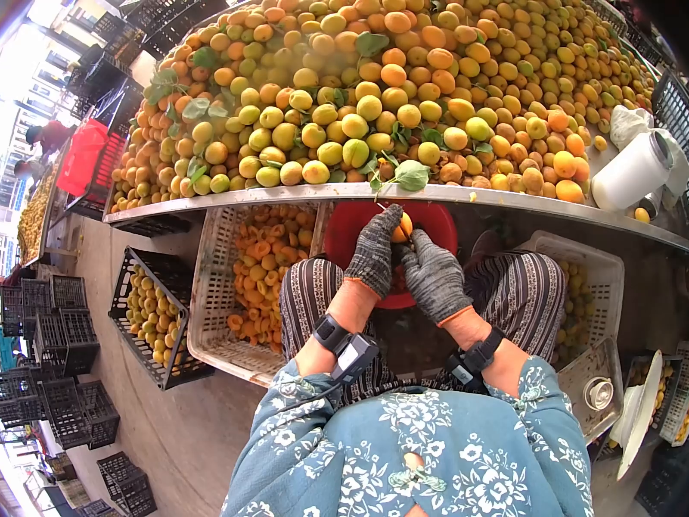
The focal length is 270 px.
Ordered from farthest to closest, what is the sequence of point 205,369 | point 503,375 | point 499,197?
point 205,369 > point 499,197 > point 503,375

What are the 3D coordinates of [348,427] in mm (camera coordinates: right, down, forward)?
(7, 202, 271)

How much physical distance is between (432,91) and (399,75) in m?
0.068

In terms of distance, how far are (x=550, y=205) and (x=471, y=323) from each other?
26.8 cm

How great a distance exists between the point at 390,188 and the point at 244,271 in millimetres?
556

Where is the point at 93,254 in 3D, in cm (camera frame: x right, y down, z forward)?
(-179.6, -6.9, 126.0)

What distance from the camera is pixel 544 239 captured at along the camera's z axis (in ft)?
1.653

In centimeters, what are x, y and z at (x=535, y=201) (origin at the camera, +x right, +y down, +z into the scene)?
(32.1, -10.0, 35.4)

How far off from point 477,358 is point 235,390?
916mm

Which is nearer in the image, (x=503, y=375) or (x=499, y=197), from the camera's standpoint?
(x=503, y=375)

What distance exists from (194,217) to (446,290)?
102.9 cm

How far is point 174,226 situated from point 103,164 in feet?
1.524

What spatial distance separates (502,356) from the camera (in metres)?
0.285

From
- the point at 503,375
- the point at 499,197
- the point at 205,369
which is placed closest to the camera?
the point at 503,375

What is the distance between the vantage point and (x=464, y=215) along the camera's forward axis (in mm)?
822

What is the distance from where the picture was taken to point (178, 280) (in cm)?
88.7

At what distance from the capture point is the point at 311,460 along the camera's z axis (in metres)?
0.189

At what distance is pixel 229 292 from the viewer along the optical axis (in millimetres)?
815

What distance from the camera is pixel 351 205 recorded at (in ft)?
2.043

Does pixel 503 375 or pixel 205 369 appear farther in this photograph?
pixel 205 369

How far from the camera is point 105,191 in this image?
0.582 metres

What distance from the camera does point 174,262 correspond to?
1010 millimetres
